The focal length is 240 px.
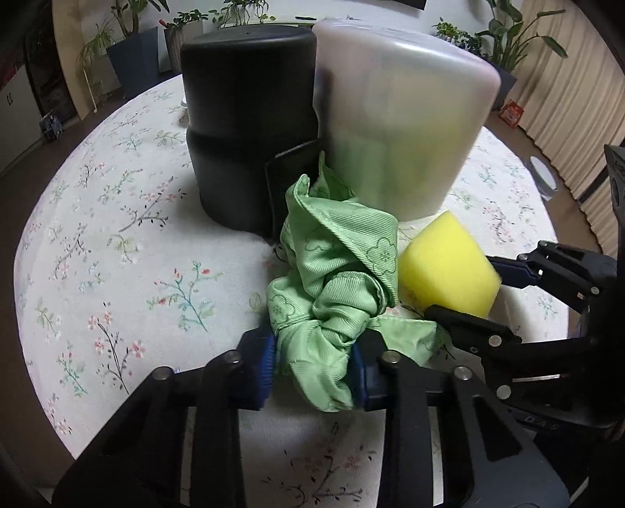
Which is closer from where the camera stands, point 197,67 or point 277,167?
point 197,67

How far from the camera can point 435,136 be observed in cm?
10.8

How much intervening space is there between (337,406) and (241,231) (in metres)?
0.12

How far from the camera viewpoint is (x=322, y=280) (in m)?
0.10

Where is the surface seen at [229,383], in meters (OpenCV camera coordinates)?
(-0.026, 0.043, 0.066)

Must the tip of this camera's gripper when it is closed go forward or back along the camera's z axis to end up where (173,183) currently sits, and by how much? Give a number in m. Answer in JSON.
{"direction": "forward", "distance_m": 0.039}

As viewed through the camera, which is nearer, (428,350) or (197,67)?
(197,67)

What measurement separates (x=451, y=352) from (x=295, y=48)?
0.600ft

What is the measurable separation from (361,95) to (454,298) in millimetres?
115

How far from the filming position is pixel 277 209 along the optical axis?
0.14m

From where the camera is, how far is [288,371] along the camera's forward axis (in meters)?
0.09

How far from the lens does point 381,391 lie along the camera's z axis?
66 millimetres

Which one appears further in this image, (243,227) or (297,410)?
(243,227)

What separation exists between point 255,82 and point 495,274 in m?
0.17

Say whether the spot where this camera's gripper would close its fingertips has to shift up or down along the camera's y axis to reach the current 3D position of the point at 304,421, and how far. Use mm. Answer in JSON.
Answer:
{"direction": "down", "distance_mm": 52}

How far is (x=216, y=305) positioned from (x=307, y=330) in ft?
0.21

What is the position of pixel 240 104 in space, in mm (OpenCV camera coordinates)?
(-31, -63, 88)

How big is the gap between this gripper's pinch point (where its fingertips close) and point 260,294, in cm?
3.0

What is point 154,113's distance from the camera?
0.765ft

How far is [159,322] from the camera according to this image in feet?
0.38

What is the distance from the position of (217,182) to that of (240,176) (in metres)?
0.02

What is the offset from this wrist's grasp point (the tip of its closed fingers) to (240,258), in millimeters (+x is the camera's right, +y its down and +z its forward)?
(-43, -30, 13)

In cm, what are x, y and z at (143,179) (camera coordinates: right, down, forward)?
(-14.9, -6.3, 17.1)

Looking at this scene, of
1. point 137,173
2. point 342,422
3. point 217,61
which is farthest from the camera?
point 137,173

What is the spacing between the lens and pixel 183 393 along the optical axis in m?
0.06

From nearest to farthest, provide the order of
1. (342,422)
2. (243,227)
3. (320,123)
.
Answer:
(342,422) → (320,123) → (243,227)

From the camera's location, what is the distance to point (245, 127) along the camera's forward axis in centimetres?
9.8
